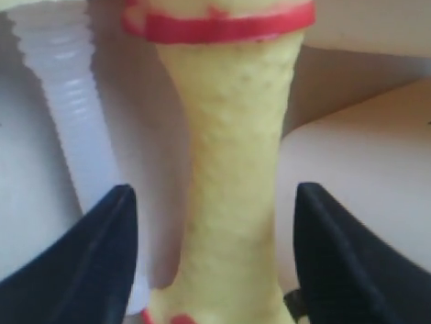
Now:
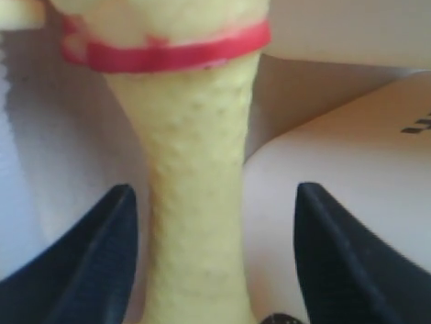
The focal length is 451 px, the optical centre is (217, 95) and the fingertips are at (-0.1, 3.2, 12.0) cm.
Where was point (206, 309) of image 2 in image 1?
[238, 274]
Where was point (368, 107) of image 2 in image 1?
[395, 101]
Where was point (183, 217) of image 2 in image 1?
[223, 185]
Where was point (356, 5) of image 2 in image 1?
out of view
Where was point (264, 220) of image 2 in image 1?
[290, 199]
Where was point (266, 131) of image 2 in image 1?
[296, 118]
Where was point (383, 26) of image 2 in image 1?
[420, 17]
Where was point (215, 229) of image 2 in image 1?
[252, 198]
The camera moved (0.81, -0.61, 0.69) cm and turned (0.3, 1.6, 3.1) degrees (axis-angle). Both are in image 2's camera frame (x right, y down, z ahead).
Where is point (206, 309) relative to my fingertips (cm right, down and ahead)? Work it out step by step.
Match in image 1: (238, 274)
Lens distortion: small
With the camera's turn undone = (238, 274) rotated by (-0.3, -1.6, -3.1) degrees = (235, 275)
Parallax in y = 275 - 309 = -34 px
Pixels from centre = 275 - 95 = 180 px
Depth = (focal length · move down - pixels from centre · move ahead) / parallax = (451 · (-0.61) - 180 · 0.69) / (-34) = (-275.11 - 124.2) / (-34) = -399.31 / (-34) = 11.7 cm
Right of the camera = (x - centre x) · depth / focal length = (206 - 217) · 11.7 / 451 = -0.3 cm
Down from the camera = (y - centre y) · depth / focal length = (309 - 95) · 11.7 / 451 = 5.6 cm
From the fingertips = (right, down, depth) - fingertips = (-0.3, 5.6, 11.7) - (-0.1, 3.2, 12.0) = (-0.2, 2.4, -0.3) cm
Between the fingers? no
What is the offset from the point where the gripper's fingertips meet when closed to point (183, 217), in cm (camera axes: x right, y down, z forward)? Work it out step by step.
Match in image 1: (223, 185)
Lens distortion: small
With the camera's turn undone = (223, 185) rotated by (-0.3, -1.6, -3.1) degrees = (215, 187)
Parallax in x = 215 - 183 = 32 px
Pixels from centre = 215 - 217 = -2 px
Depth = (focal length · move right - pixels from centre · move ahead) / parallax = (451 · 0.81 - (-2) · 0.69) / 32 = (365.31 - (-1.38)) / 32 = 366.69 / 32 = 11.5 cm
Right of the camera = (x - centre x) · depth / focal length = (183 - 217) · 11.5 / 451 = -0.9 cm
Down from the camera = (y - centre y) · depth / focal length = (217 - 95) · 11.5 / 451 = 3.1 cm
From the fingertips = (right, down, depth) - fingertips = (-0.9, 3.1, 11.5) - (-0.1, 3.2, 12.0) = (-0.8, -0.1, -0.5) cm
Between the fingers? yes
